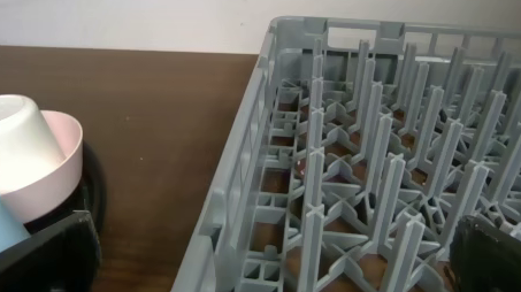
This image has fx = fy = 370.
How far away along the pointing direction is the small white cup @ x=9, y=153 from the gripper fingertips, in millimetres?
177 mm
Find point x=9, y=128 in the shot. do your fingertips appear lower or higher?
lower
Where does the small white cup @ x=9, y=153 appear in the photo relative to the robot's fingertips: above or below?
above
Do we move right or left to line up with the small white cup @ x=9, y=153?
left
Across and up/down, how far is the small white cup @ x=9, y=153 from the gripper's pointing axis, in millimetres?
left by 213 mm, then down by 93 mm
